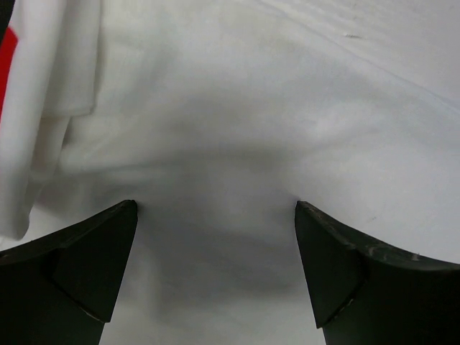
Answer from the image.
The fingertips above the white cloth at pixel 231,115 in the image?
no
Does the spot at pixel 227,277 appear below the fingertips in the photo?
yes
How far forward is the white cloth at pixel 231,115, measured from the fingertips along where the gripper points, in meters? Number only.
0.031
